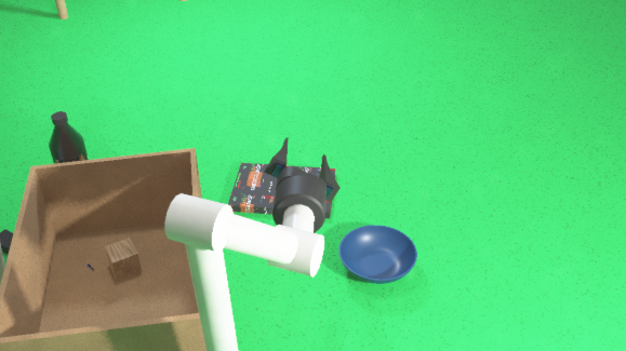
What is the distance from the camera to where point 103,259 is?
1.274 m

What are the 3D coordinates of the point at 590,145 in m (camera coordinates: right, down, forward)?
(0.593, -0.066, 1.539)

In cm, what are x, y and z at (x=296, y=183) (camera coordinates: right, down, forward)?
(-2.2, 1.0, 92.3)

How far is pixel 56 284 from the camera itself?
122.6 centimetres

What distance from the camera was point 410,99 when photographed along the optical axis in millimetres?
1691

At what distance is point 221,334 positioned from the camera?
849 mm

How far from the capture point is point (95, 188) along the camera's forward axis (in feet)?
4.165

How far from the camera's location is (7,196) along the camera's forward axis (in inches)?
56.07

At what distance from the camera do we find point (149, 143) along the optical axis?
1567 millimetres

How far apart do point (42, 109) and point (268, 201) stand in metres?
0.696

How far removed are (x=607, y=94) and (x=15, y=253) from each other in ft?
4.454

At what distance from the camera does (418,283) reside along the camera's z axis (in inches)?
48.49

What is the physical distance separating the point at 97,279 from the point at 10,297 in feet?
0.760

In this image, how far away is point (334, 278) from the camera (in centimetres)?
124.2

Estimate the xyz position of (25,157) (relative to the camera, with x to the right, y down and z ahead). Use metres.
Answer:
(-0.653, -0.041, 1.531)
